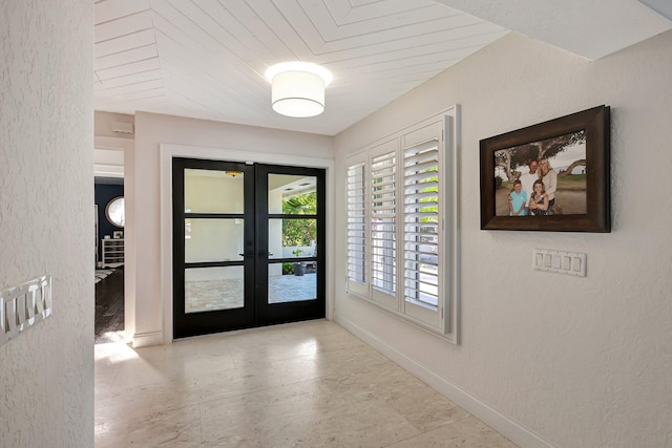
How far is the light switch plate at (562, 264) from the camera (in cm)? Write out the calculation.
Edges: (532, 259), (586, 265)
True size ≈ 28.1 cm
Size in the image = √((586 − 532)² + (265 − 259)²) = 54 px
Focal length ≈ 340 px
Depth = focal length × true size ÷ size in the image = 340 × 28.1 ÷ 54 = 176.9 cm
